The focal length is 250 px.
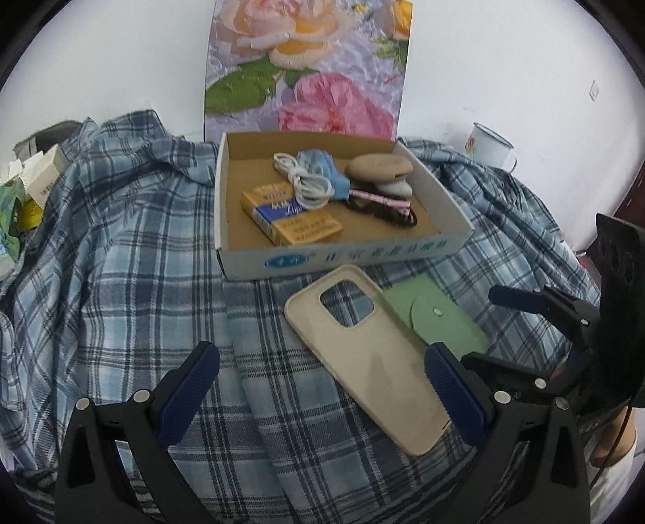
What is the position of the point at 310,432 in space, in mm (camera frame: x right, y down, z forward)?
(-7, 97, 127)

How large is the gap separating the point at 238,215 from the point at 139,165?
0.549 ft

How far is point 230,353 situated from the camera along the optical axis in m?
0.152

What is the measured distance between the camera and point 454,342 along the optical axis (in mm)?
162

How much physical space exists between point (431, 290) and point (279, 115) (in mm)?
299

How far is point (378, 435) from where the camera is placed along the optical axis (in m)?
0.130

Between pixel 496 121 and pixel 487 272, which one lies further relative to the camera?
pixel 496 121

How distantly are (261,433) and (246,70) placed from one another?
1.301 ft

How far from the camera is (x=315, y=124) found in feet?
1.035

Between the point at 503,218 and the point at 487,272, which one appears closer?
the point at 487,272

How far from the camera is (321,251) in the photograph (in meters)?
0.172

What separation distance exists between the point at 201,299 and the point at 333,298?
0.103m

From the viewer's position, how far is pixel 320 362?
0.514 feet

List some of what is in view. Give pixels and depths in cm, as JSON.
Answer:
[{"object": "plaid shirt", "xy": [120, 249], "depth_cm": 16.2}, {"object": "beige phone case", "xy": [362, 350], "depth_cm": 16.6}]

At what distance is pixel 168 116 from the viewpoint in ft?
1.019

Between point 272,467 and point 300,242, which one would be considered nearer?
point 272,467

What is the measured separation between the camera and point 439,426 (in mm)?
134

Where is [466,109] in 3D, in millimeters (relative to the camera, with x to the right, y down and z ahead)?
(344, -387, 420)
